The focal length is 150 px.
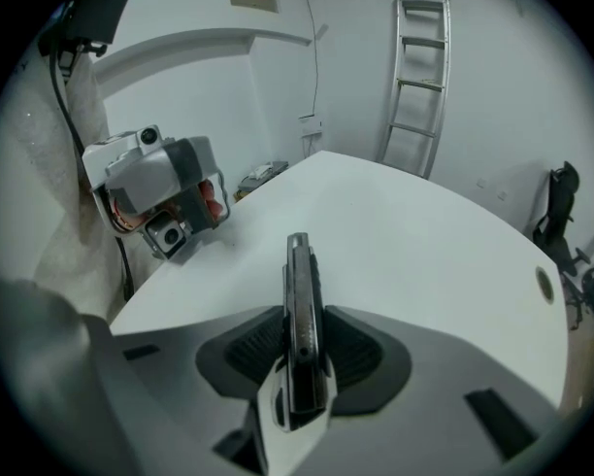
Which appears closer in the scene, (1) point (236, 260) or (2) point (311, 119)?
(1) point (236, 260)

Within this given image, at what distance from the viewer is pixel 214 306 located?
0.429ft

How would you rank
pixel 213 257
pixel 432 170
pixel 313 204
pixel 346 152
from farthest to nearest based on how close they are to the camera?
pixel 346 152 > pixel 432 170 > pixel 313 204 > pixel 213 257

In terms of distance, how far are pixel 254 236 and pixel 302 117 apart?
154.7 centimetres

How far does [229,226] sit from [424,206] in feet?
0.951

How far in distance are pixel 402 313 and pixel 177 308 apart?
9.08 inches

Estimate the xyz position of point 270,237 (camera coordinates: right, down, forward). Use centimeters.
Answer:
(-3.2, -0.1, 17.6)

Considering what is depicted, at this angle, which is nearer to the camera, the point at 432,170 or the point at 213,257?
the point at 213,257

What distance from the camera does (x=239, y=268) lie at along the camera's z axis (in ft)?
0.508

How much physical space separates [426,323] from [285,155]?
4.976 ft

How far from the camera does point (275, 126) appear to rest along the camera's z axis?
3.607ft

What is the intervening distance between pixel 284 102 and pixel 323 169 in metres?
1.319

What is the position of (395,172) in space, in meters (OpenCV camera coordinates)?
(0.190, -0.126, 0.234)

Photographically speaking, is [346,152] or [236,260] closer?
[236,260]

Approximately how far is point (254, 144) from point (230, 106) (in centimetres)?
35.4

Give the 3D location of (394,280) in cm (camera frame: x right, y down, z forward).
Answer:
(9.4, 4.1, 12.3)

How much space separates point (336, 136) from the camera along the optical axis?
1380 mm

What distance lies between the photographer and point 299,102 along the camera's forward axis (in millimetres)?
1090

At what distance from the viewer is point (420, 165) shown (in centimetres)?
109.0

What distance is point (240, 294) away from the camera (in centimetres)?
13.6

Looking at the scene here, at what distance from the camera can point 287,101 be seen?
1024 mm

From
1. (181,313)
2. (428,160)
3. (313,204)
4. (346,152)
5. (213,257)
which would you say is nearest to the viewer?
(181,313)

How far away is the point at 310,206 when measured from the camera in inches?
7.92
